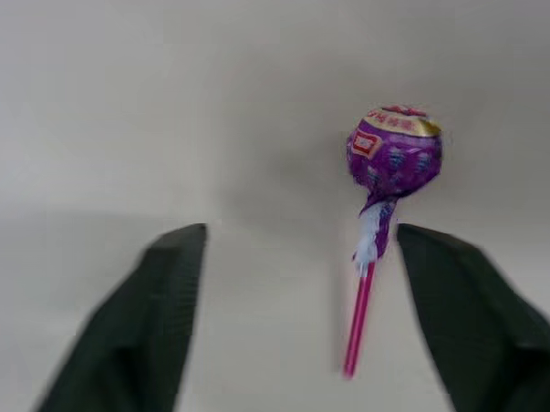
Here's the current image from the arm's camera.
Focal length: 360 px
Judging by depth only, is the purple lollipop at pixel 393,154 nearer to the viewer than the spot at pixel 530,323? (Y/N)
N

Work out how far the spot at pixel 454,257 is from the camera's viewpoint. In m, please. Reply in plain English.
The distance between the lens and the spot at pixel 454,257 is 0.074 metres.

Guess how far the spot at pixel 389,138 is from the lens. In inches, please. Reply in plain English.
The spot at pixel 389,138 appears at a camera distance of 4.1 inches.

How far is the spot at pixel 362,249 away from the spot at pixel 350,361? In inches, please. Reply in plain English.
distance from the spot at pixel 362,249 to the spot at pixel 350,361 is roughly 1.5 inches

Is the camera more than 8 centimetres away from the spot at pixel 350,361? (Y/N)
Y

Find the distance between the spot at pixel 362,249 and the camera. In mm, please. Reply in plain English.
Along the camera's viewing axis, the spot at pixel 362,249 is 119 millimetres out.

